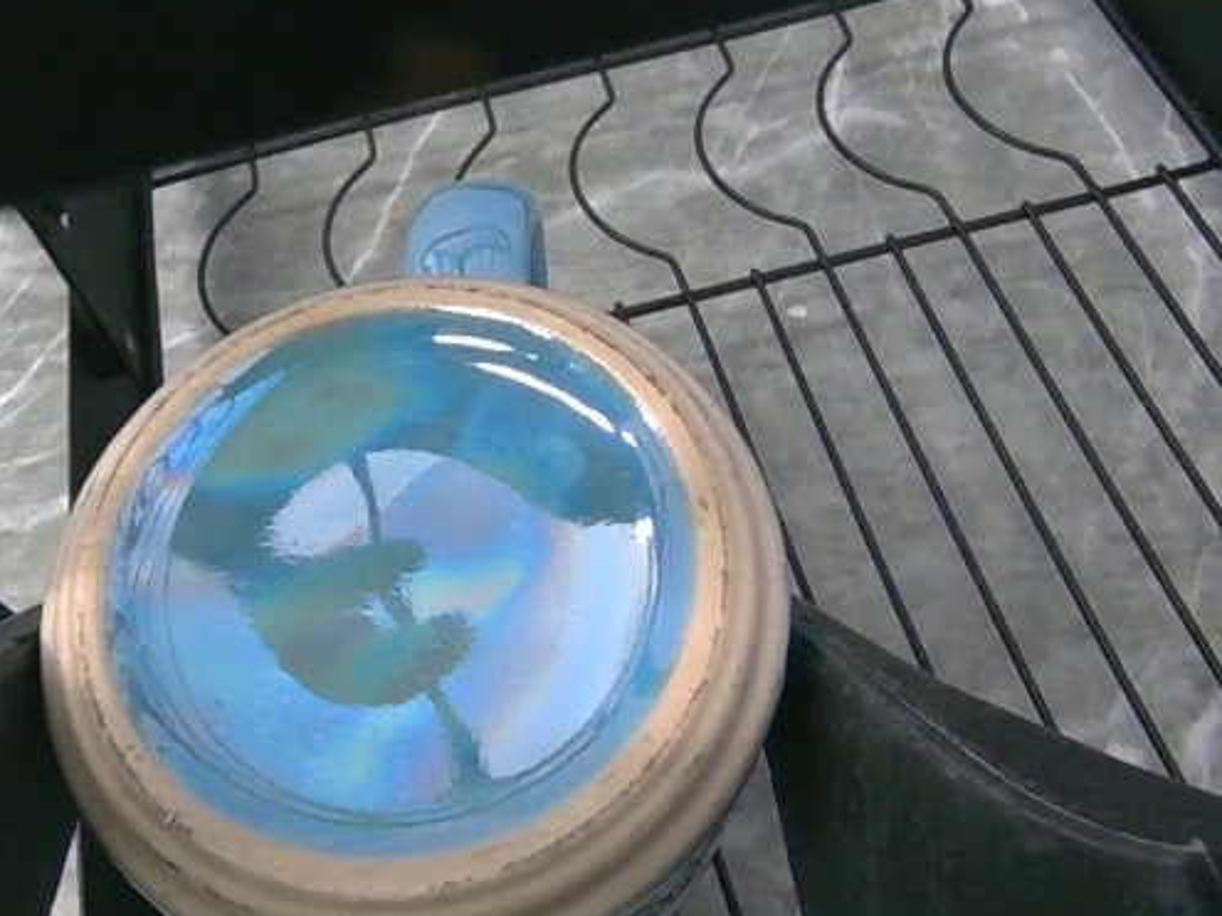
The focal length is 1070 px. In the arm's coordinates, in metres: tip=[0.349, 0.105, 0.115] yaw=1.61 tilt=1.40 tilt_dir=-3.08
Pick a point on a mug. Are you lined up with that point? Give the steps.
Mug: at (418, 591)
Where the gripper would land if lowered vertically: (429, 615)
Error right in the image ≈ 0.006 m
Error up in the image ≈ -0.012 m (as if seen from straight overhead; perspective puts the point's pixel above the landing spot)
Image right, in the arm's axes = (cos(yaw), sin(yaw)) = (cos(1.61), sin(1.61)) = (-0.039, 0.999)
Image up, in the arm's axes = (-sin(yaw), cos(yaw)) = (-0.999, -0.039)
Move = error right × image right + error up × image up = 0.006 × (-0.039, 0.999) + (-0.012) × (-0.999, -0.039) = (0.012, 0.006) m
Target = tip + move = (0.349, 0.105) + (0.012, 0.006) = (0.361, 0.111) m
Distance to move = √(0.012² + 0.006²) = 0.013 m
Lined up (within 0.02 m)? 0.013 < 0.02, so yes
